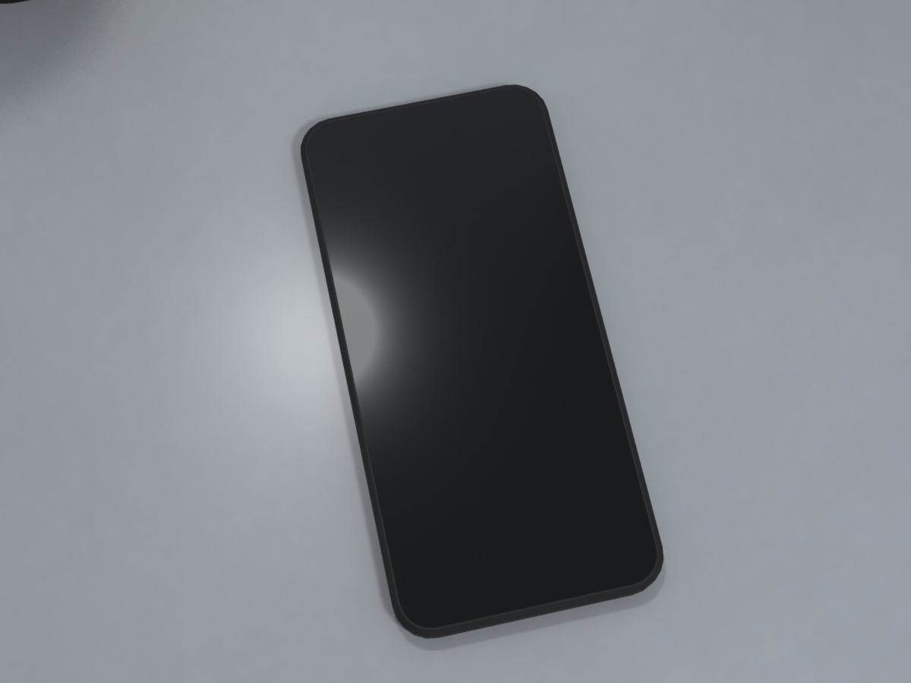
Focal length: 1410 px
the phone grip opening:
7.0cm.
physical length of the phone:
14.5cm.
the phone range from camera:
37.4cm.
